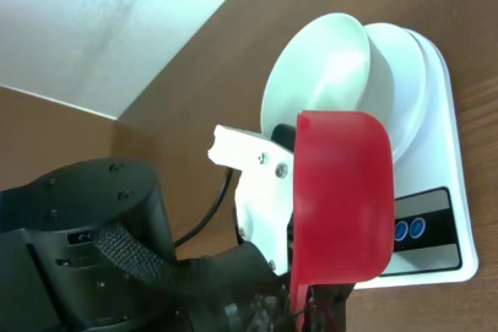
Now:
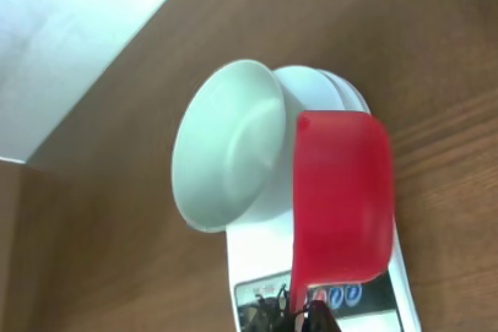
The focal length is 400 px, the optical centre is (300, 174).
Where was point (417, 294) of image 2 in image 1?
[477, 233]
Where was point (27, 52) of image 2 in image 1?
[130, 15]
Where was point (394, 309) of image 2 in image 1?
[454, 243]
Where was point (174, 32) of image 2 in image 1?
out of view
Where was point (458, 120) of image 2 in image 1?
out of view
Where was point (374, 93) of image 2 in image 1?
[454, 50]
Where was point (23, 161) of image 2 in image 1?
[116, 117]
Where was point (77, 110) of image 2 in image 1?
[167, 72]
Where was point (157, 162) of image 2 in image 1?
[239, 116]
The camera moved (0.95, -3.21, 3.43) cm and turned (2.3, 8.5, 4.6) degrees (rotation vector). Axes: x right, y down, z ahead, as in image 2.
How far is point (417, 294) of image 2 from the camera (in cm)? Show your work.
Match in image 1: (477, 233)
Lens distortion: small
With the camera's turn undone = (477, 233) rotated by (-2.3, -8.5, -4.6) degrees = (415, 235)
Parallax in y = 235 - 294 = -59 px
Pixels from centre = 235 - 174 = 61 px
Depth = (focal length · move down - pixels from centre · move ahead) / parallax = (400 · (-3.21) - 61 · 3.43) / (-59) = (-1284 - 209.23) / (-59) = -1493.23 / (-59) = 25.3 cm
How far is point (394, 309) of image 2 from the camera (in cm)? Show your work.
Match in image 1: (454, 243)
Lens distortion: small
With the camera's turn undone = (454, 243) rotated by (-2.3, -8.5, -4.6) degrees = (395, 246)
Parallax in y = 246 - 309 = -63 px
Pixels from centre = 246 - 174 = 72 px
Depth = (focal length · move down - pixels from centre · move ahead) / parallax = (400 · (-3.21) - 72 · 3.43) / (-63) = (-1284 - 246.96) / (-63) = -1530.96 / (-63) = 24.3 cm
